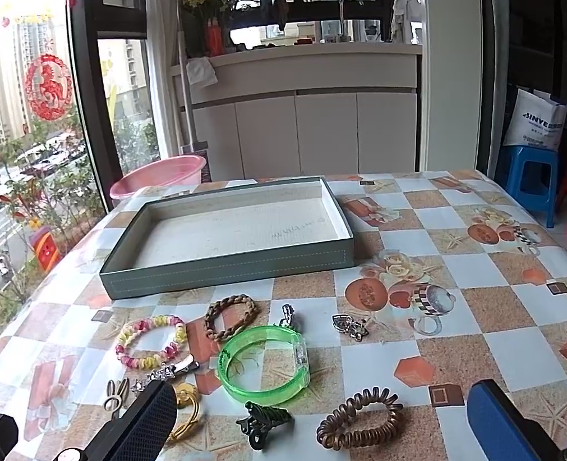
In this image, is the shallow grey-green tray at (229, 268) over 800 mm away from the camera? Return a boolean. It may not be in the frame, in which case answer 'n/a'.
False

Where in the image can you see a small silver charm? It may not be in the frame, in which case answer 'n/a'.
(349, 324)

